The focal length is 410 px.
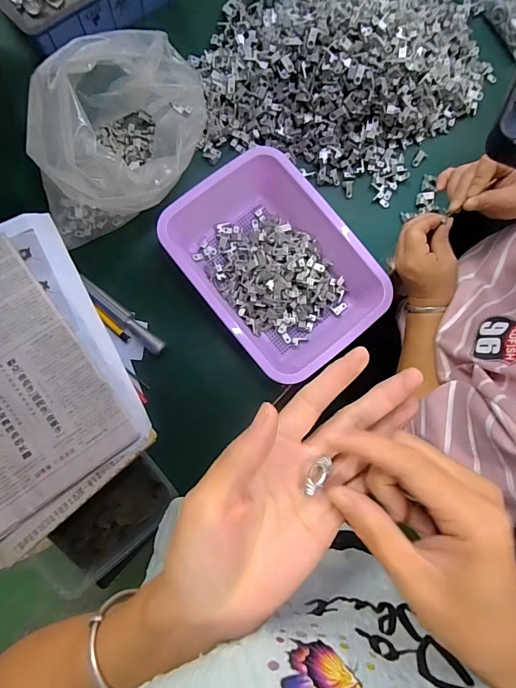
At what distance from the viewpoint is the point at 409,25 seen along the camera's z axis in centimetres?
54.4

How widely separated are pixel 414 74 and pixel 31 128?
48.4cm

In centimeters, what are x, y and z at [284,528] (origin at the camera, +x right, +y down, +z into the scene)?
(1.3, 9.1, 20.3)

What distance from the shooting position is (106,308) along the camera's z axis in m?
0.536

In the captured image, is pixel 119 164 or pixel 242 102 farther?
pixel 242 102

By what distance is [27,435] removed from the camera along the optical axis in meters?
0.438

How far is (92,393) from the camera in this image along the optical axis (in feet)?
1.453

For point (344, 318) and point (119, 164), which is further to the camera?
point (344, 318)

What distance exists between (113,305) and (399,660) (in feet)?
1.543

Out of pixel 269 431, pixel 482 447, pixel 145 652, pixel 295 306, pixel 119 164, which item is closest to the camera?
pixel 269 431

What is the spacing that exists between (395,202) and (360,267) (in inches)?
5.69

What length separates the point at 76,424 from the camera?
1.444 feet

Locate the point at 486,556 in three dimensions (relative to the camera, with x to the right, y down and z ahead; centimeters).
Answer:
(9.5, 8.9, 17.1)

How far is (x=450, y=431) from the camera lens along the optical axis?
0.410 metres

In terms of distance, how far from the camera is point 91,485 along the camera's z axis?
1.444 ft

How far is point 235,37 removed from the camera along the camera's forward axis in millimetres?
600

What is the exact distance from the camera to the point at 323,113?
567 millimetres

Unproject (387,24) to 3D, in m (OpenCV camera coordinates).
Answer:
(0.169, -0.419, 0.532)

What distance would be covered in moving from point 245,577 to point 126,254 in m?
0.477

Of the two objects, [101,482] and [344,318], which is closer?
[101,482]

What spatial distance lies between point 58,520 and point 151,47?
20.69 inches

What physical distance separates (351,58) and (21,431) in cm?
60.8

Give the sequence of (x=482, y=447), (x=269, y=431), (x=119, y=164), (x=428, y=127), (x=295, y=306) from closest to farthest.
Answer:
(x=269, y=431)
(x=482, y=447)
(x=119, y=164)
(x=295, y=306)
(x=428, y=127)
